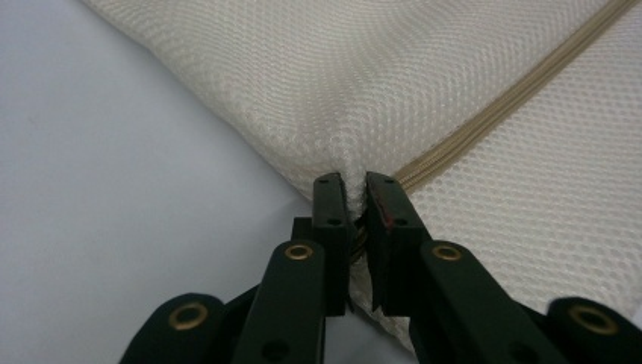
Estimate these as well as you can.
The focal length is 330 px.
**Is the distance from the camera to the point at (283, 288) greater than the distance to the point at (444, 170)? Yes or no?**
No.

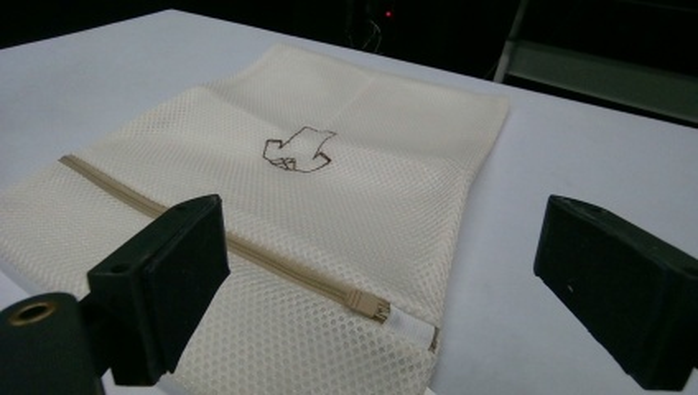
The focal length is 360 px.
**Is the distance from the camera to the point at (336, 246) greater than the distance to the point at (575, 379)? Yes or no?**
Yes.

